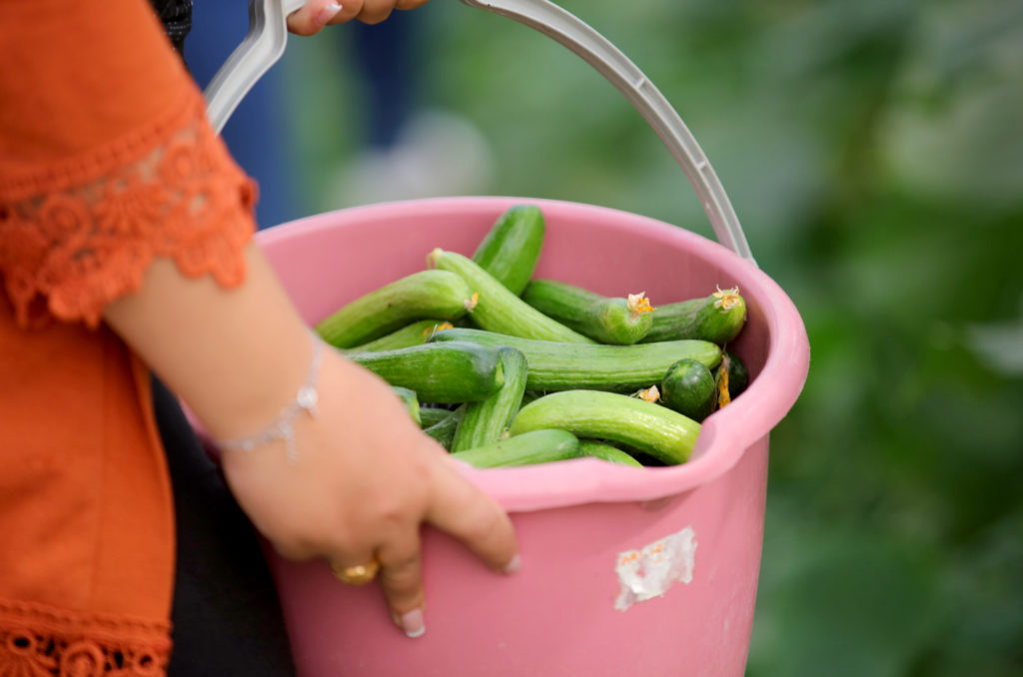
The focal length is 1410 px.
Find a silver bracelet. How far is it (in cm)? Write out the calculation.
Position in the image: (287, 413)
Opposite edges: (251, 450), (323, 342)
Size in pixels = sqrt((323 - 251)^2 + (450 - 342)^2) = 130 px
Actual size: about 4.9 cm
Depth = focal length * actual size / size in pixels = 1410 * 4.9 / 130 = 53.1 cm
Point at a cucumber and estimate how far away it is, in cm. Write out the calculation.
Position in the image: (591, 361)
Opposite edges: (430, 340), (716, 365)
Size in pixels = sqrt((716 - 430)^2 + (365 - 340)^2) = 287 px
Actual size: about 16.1 cm
Depth = focal length * actual size / size in pixels = 1410 * 16.1 / 287 = 79.1 cm
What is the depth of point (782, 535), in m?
1.05
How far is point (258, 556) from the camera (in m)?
0.65
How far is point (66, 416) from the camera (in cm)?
55.3
